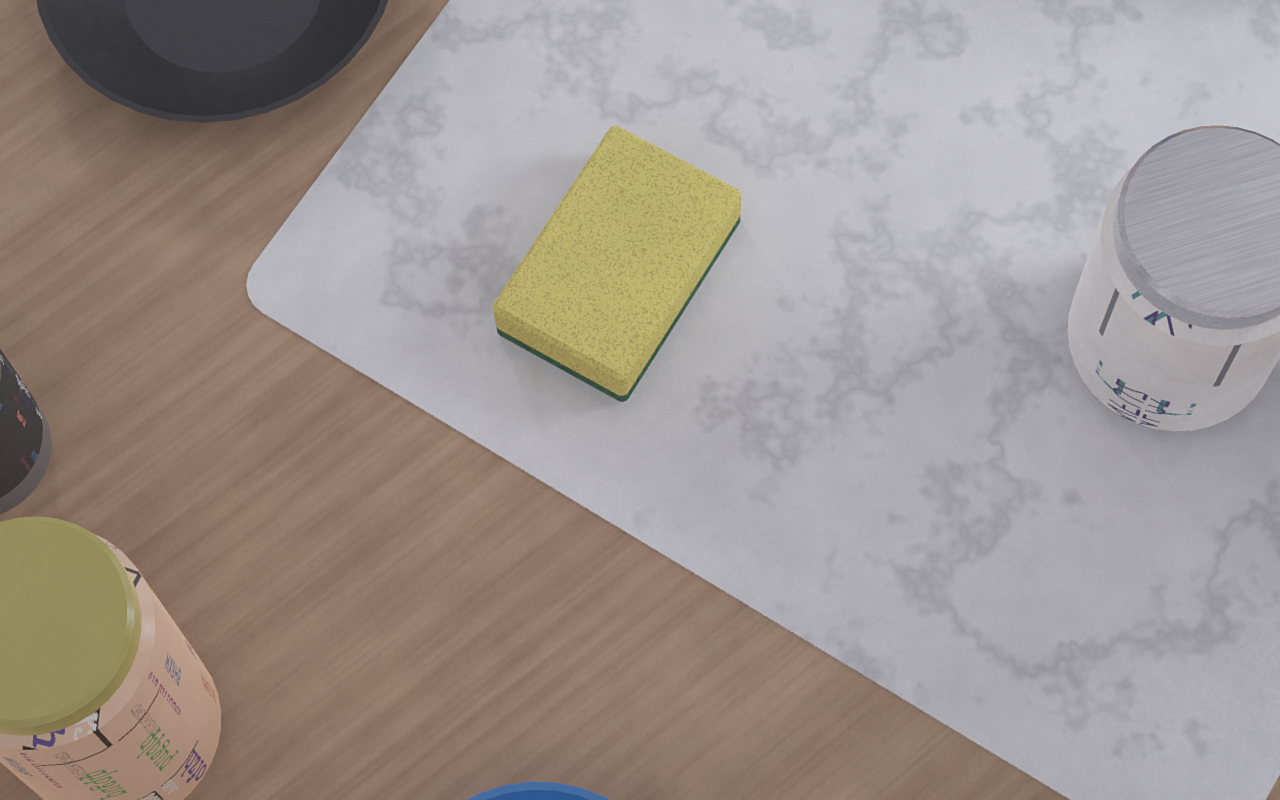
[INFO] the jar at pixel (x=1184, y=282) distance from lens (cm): 90.1
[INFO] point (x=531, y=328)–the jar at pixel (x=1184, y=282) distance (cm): 25.0
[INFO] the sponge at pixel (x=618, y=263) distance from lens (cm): 100.4
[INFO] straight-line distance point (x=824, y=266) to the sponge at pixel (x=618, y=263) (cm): 8.6
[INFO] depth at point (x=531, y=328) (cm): 99.6
